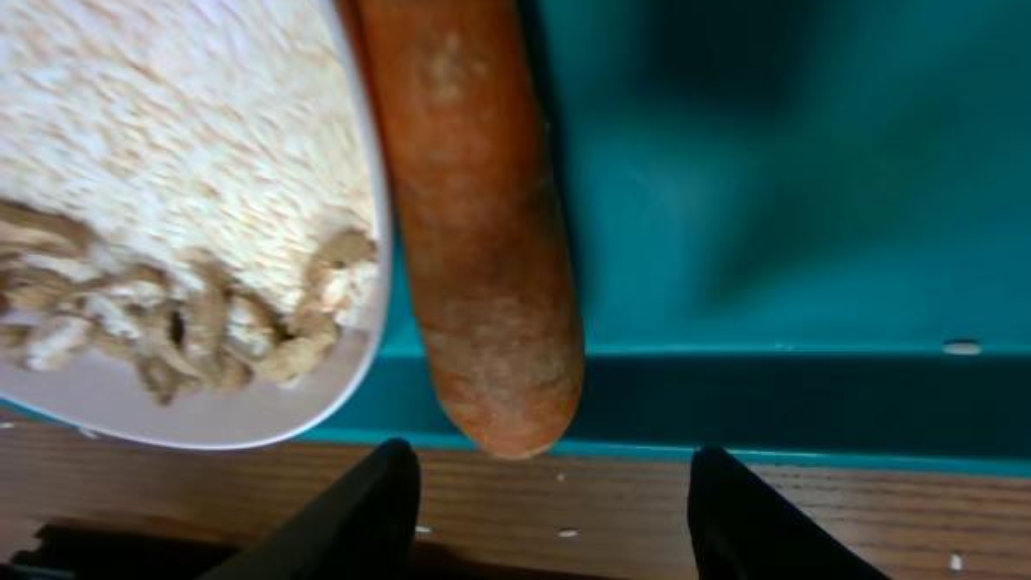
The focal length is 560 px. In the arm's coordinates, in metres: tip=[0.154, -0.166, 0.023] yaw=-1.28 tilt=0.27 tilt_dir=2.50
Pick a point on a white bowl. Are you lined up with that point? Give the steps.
White bowl: at (90, 395)
Going straight down, the gripper lands at: (559, 433)
Gap right in the picture ≈ -0.131 m
Gap up in the picture ≈ -0.033 m (measured in the arm's xy plane; from this camera angle, the point appears above the landing spot)
Picture right, in the arm's axes = (cos(yaw), sin(yaw)) = (cos(-1.28), sin(-1.28)) = (0.287, -0.958)
Picture up, in the arm's axes = (-sin(yaw), cos(yaw)) = (0.958, 0.287)
Move = gap right * picture right + gap up * picture up = -0.131 * (0.287, -0.958) + (-0.033) * (0.958, 0.287) = (-0.069, 0.116) m
Target = tip + move = (0.154, -0.166) + (-0.069, 0.116) = (0.085, -0.050) m
Length of the move = sqrt((-0.069)^2 + 0.116^2) = 0.135 m
Lined up (within 0.02 m)? 0.135 >= 0.02, so no
